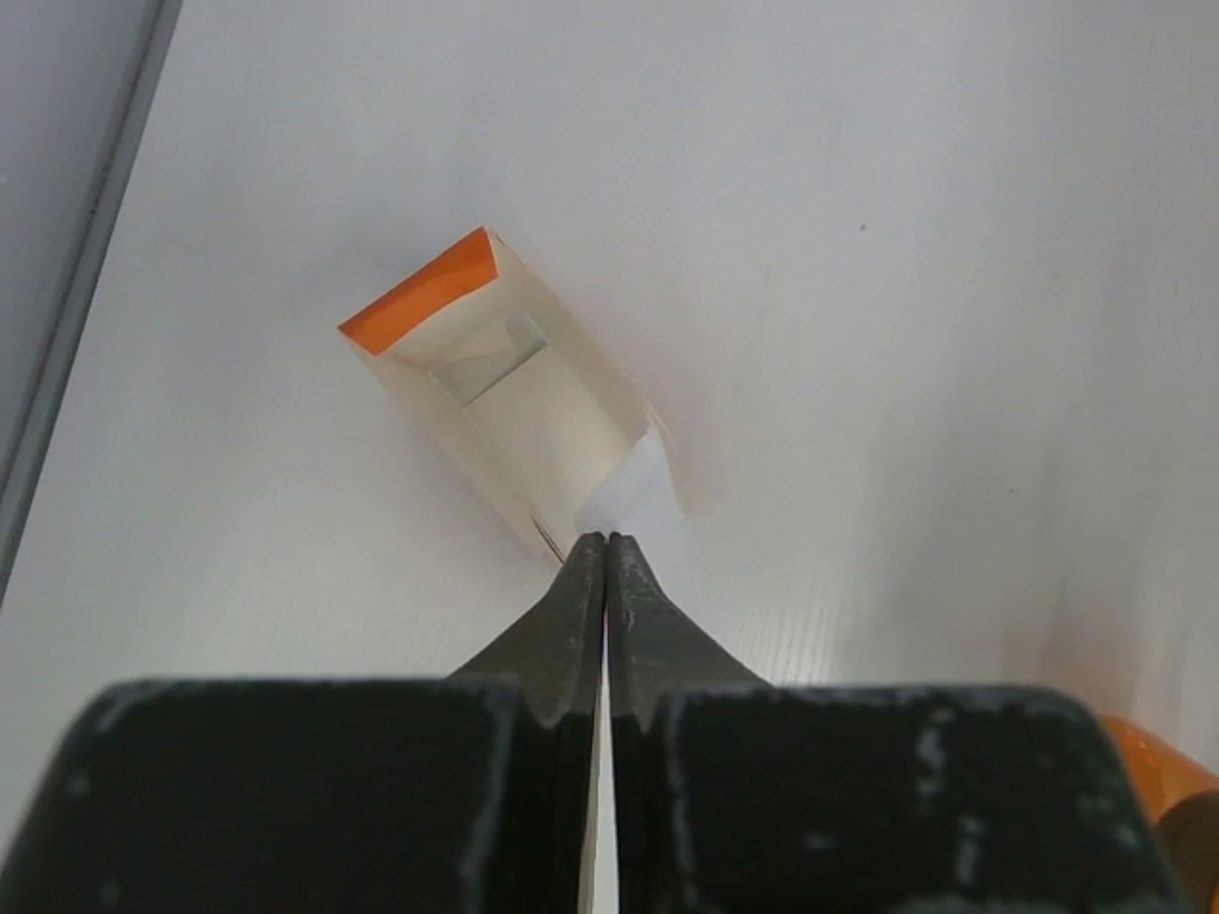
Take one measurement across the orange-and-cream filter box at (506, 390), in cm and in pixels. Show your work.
Real size ≈ 8.5 cm
Edge pixels: (443, 448), (579, 326)
Apparent size = √((579 - 443)² + (448 - 326)²) = 183 px
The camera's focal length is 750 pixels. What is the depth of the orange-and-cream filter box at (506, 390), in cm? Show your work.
Distance = focal length × real size / apparent size = 750 × 8.5 / 183 = 34.8 cm
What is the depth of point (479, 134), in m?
0.352
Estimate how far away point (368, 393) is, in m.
0.341
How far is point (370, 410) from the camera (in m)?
0.341
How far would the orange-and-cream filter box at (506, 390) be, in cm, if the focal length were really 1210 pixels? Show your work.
Distance = focal length × real size / apparent size = 1210 × 8.5 / 183 = 56.2 cm
